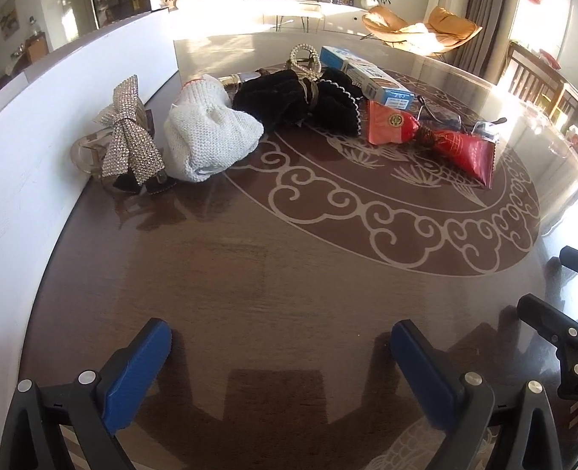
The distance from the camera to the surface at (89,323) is 10.5 centimetres.
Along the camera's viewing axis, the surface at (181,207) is 15.0 centimetres out.
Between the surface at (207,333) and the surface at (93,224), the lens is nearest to the surface at (207,333).
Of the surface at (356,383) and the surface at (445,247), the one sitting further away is the surface at (445,247).
